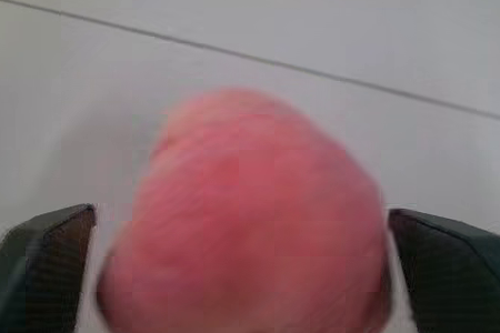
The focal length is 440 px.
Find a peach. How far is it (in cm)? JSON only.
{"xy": [243, 274], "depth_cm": 7.1}
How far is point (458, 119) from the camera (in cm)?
17.6
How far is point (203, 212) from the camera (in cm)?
7.5
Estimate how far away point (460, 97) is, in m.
0.185
